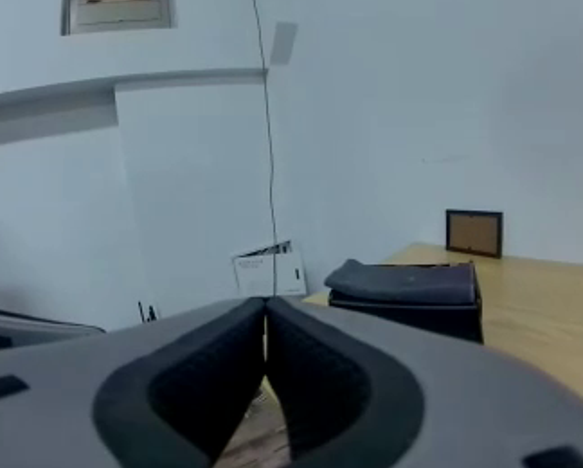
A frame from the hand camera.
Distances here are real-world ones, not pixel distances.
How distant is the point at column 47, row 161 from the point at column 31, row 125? 16.7 cm
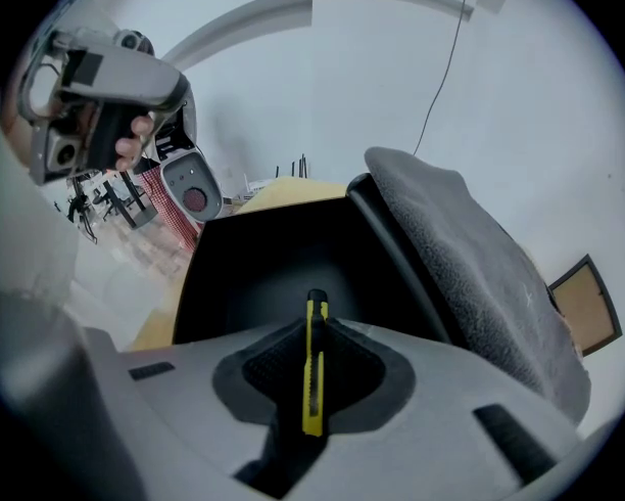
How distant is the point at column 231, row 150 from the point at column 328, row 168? 82.3 cm
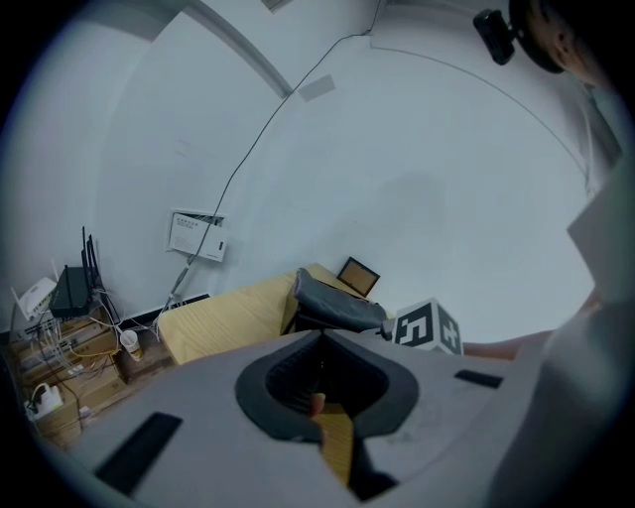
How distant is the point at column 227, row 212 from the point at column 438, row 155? 106.9 cm
